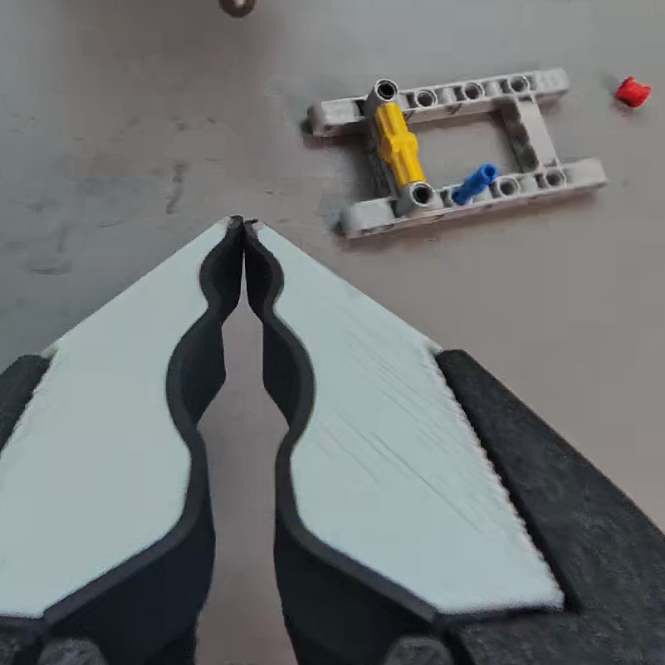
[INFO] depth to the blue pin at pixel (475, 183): 0.19 meters
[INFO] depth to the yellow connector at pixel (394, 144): 0.19 meters
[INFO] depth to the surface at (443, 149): 0.21 meters
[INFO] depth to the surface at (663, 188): 0.23 meters
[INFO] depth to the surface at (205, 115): 0.19 meters
